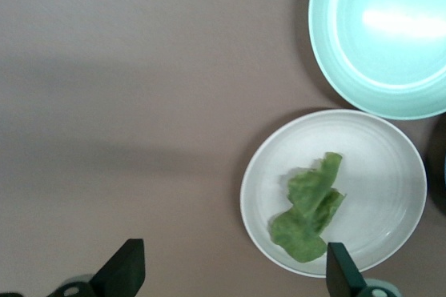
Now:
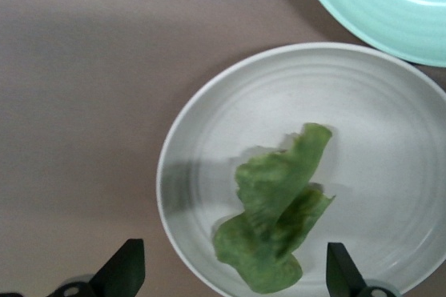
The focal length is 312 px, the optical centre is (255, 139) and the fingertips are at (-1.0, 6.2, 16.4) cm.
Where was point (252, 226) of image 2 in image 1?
[301, 213]
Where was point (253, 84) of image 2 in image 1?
[296, 131]
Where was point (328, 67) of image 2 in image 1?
[338, 120]
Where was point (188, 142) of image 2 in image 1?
[257, 167]
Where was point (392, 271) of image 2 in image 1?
[384, 242]
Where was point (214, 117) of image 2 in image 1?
[273, 151]
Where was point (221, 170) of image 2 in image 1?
[275, 183]
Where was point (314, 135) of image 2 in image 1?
[332, 159]
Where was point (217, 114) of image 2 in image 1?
[274, 149]
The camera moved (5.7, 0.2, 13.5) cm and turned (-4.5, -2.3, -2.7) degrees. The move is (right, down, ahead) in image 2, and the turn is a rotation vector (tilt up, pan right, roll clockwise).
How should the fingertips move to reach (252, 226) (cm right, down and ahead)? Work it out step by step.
Match in image 1: (301, 213)
Lens distortion: small
With the camera's turn undone = (301, 213) rotated by (4.5, 2.3, 2.7) degrees = (310, 190)
Shift in x = 310 - 252 = 58 px
Pixels from centre = 310 - 255 = 55 px
Depth = (focal length * move right - pixels from centre * move ahead) / shift = (312 * 5.7 - 55 * 13.5) / 58 = (1778.4 - 742.5) / 58 = 1035.9 / 58 = 17.9 cm
Right of the camera = (x - centre x) * depth / focal length = (252 - 255) * 17.9 / 312 = -0.2 cm
Down from the camera = (y - centre y) * depth / focal length = (226 - 139) * 17.9 / 312 = 5.0 cm
From the fingertips = (right, down, depth) - fingertips = (-0.2, 5.0, 17.9) - (-1.0, 6.2, 16.4) = (0.8, -1.2, 1.5) cm
Between the fingers? no
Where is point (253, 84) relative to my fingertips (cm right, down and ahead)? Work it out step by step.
Match in image 1: (296, 131)
Lens distortion: small
With the camera's turn undone = (296, 131) rotated by (4.5, 2.3, 2.7) degrees = (310, 109)
Shift in x = 310 - 253 = 57 px
Pixels from centre = 310 - 255 = 55 px
Depth = (focal length * move right - pixels from centre * move ahead) / shift = (312 * 5.7 - 55 * 13.5) / 57 = (1778.4 - 742.5) / 57 = 1035.9 / 57 = 18.2 cm
Right of the camera = (x - centre x) * depth / focal length = (253 - 255) * 18.2 / 312 = -0.1 cm
Down from the camera = (y - centre y) * depth / focal length = (84 - 139) * 18.2 / 312 = -3.2 cm
From the fingertips = (right, down, depth) - fingertips = (-0.1, -3.2, 18.2) - (-1.0, 6.2, 16.4) = (0.9, -9.4, 1.8) cm
Between the fingers? no
